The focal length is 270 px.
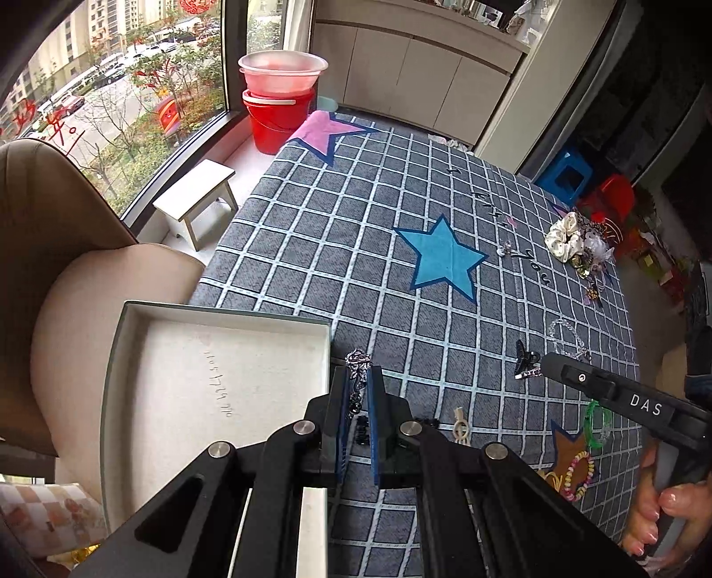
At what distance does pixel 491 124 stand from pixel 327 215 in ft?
5.02

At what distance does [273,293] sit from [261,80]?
3.577 feet

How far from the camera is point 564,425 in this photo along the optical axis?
261mm

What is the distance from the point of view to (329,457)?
0.07 m

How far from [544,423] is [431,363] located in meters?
0.18

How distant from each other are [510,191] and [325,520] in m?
0.57

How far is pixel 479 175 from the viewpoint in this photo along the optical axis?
0.44 meters

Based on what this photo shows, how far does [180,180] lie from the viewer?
778mm

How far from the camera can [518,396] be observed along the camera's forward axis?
26.7cm

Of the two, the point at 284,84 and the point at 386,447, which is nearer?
the point at 386,447

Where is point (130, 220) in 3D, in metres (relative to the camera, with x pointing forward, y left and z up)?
(0.679, 0.799, 0.294)

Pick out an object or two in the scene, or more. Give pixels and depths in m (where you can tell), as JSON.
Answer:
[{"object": "shallow white-lined box", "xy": [223, 378], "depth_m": 0.221}, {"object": "dark filigree metal hairpin", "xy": [357, 363]}]

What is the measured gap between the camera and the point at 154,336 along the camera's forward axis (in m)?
0.22

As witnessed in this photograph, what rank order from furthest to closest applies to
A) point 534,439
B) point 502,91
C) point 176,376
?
point 502,91 > point 534,439 > point 176,376

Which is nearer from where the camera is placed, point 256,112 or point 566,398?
point 566,398

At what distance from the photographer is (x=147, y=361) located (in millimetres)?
209

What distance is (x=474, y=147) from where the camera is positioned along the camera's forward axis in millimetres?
1456

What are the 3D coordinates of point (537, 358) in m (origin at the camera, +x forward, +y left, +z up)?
(0.292, -0.226, -0.068)
